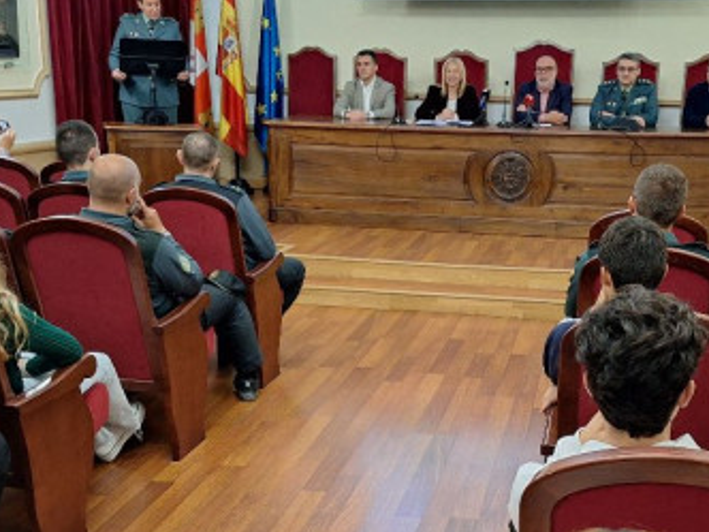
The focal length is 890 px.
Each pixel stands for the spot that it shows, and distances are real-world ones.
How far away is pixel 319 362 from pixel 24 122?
12.7 ft

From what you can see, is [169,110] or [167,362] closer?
[167,362]

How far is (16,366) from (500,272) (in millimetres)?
3487

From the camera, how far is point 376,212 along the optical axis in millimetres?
6860

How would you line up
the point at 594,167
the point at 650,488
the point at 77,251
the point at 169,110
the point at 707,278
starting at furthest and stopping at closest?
the point at 169,110 > the point at 594,167 > the point at 77,251 > the point at 707,278 > the point at 650,488

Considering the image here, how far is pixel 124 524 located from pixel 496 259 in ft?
11.4

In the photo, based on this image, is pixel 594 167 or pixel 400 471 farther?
pixel 594 167

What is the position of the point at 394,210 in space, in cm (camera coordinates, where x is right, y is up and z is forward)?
(31, 42, 683)

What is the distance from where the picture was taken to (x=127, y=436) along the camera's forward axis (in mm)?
3212

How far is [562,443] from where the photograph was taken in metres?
1.58

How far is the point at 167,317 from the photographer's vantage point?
10.0ft

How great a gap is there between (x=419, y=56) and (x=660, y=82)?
218 cm

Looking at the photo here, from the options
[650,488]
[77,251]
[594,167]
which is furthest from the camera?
[594,167]

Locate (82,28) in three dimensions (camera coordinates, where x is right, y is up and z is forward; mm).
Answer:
(-2181, 1911, 7525)

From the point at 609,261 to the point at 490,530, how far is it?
3.29 ft

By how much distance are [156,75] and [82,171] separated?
3.41 meters

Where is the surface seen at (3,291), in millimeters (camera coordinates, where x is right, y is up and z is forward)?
(-895, -68, 2386)

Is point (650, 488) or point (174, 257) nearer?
point (650, 488)

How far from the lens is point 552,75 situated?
7003mm

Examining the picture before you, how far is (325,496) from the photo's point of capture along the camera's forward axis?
2876 millimetres

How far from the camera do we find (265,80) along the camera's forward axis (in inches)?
324

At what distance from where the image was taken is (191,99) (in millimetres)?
8402

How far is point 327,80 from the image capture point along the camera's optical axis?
8396 mm
